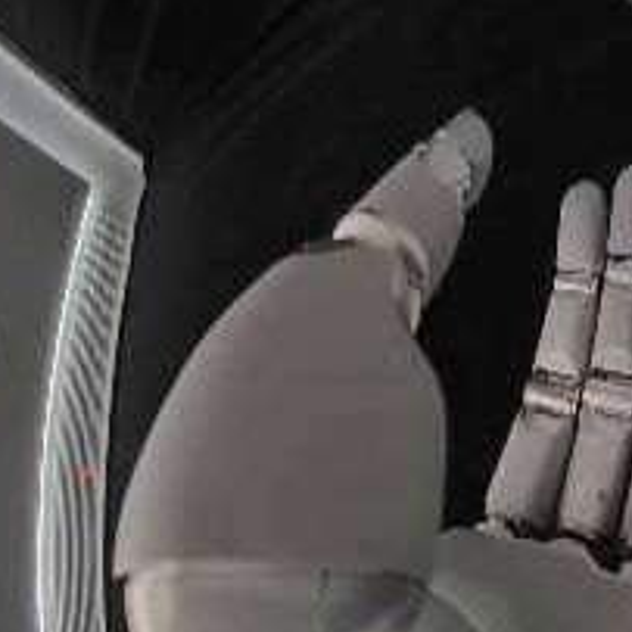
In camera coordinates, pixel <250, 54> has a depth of 147 centimetres.
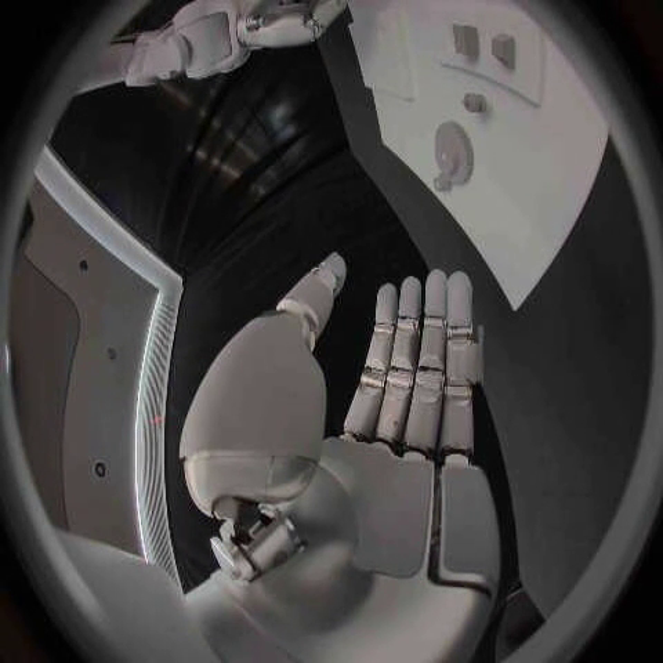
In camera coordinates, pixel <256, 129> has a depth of 91 centimetres.
